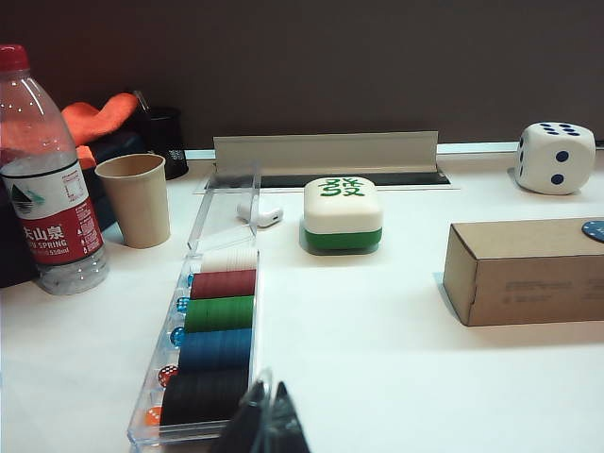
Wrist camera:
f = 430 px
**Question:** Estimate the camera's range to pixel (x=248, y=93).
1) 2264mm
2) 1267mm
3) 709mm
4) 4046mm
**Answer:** 3

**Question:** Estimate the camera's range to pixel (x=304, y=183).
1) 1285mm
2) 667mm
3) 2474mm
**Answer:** 2

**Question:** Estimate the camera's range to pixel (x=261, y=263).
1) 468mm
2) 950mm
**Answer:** 1

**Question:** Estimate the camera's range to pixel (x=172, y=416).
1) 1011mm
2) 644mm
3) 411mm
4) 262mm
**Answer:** 4

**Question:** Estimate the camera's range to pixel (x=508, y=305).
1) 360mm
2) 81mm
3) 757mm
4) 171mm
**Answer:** 1

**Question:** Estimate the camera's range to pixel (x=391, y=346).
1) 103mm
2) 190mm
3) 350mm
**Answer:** 3

